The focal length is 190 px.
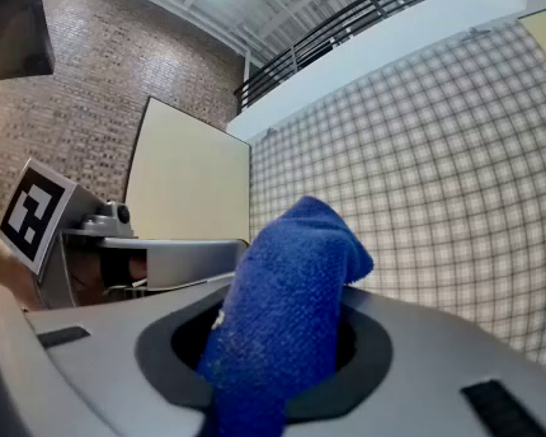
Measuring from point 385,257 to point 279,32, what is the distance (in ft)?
11.335

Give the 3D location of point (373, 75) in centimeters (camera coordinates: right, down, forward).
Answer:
(51.1, -68.6, 71.9)

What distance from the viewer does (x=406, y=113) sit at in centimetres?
64.4

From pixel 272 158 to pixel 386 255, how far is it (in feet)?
2.877

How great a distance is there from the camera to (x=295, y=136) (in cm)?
108.7

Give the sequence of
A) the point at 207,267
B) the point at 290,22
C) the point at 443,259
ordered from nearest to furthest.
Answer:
the point at 207,267 → the point at 443,259 → the point at 290,22

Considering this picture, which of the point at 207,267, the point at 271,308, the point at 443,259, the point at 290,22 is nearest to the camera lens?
the point at 271,308

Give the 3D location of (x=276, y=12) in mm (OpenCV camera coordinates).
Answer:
(51, -3039, 1866)

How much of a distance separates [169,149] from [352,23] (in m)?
1.852

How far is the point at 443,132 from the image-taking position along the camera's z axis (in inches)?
21.65

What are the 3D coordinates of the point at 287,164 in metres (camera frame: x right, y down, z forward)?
(0.089, -0.325, 1.127)

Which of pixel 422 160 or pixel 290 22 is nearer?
pixel 422 160

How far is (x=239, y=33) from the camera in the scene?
2.155m

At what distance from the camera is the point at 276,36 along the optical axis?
7.397ft

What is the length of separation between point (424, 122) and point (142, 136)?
50.23 inches

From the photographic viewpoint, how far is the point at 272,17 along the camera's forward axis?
1945 millimetres

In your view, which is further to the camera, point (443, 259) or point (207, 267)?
point (443, 259)

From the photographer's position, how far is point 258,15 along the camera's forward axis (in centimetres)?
190.7

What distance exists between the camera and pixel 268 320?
7.2 cm

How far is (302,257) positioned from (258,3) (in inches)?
137.62

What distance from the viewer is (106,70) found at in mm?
1093

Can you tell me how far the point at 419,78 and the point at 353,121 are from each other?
37.2 centimetres

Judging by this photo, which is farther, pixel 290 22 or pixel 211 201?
pixel 290 22
